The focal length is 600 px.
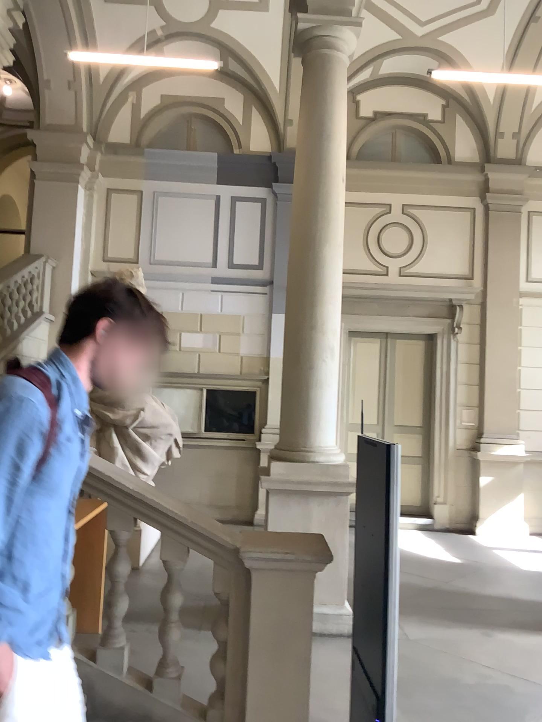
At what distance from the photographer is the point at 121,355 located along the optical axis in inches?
58.3

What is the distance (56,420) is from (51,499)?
0.19 metres

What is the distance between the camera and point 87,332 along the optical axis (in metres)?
1.43

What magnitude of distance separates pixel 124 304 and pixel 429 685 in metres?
4.00

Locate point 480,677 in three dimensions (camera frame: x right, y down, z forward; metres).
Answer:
(1.51, 2.33, 4.34)

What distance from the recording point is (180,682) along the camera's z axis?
13.6 ft

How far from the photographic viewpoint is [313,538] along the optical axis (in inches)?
117

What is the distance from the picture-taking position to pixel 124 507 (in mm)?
2912

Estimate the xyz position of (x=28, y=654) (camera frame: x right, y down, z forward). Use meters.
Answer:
(-0.56, 0.70, 1.41)

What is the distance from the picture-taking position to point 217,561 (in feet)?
9.62

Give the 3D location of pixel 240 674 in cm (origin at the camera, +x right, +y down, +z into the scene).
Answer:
(-14, 152, 285)

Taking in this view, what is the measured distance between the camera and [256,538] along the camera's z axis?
2.96 meters

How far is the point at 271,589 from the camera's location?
2836mm

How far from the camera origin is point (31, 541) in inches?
52.9
